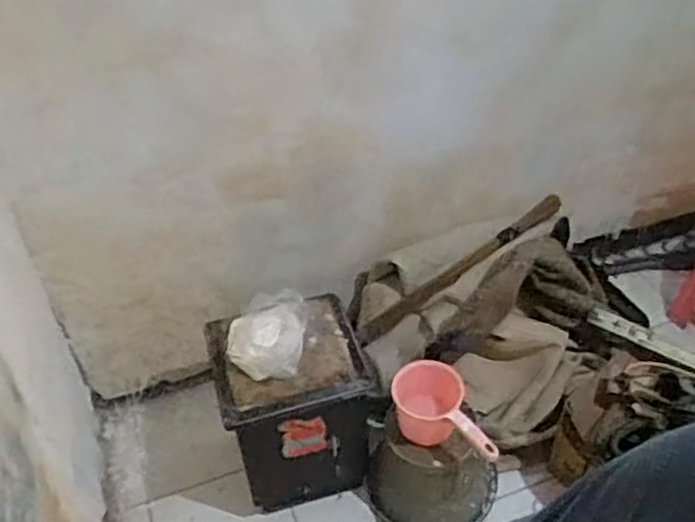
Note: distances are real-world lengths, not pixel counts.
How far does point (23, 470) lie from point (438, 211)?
112.2 centimetres

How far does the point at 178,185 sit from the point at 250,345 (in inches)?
16.59

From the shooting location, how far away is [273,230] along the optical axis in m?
1.681

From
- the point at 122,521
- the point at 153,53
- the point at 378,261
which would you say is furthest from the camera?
the point at 378,261

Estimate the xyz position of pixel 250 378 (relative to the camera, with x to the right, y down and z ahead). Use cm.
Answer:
(-18.4, 22.3, 137.5)

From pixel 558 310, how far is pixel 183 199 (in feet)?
2.781

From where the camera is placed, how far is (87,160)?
4.659ft

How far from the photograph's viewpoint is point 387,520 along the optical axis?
151.8 cm

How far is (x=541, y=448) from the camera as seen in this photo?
158.2 cm

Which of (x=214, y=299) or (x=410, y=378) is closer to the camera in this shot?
(x=410, y=378)

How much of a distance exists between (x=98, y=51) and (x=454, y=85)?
2.321 ft

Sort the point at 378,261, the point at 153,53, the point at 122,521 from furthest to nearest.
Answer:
the point at 378,261 > the point at 122,521 > the point at 153,53

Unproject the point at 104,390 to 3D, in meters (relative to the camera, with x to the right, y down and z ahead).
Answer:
(-0.574, 0.307, 1.727)

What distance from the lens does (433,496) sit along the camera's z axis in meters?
1.424

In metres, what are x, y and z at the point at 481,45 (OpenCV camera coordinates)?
(0.265, -0.425, 1.418)

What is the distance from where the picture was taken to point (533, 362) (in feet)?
5.172

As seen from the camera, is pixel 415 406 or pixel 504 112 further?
pixel 504 112

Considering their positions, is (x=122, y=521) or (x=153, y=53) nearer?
(x=153, y=53)

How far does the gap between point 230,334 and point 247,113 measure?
455mm

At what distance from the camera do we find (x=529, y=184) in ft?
6.122

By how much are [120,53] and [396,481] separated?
38.50 inches

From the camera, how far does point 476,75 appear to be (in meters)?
1.511

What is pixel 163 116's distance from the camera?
4.716 ft
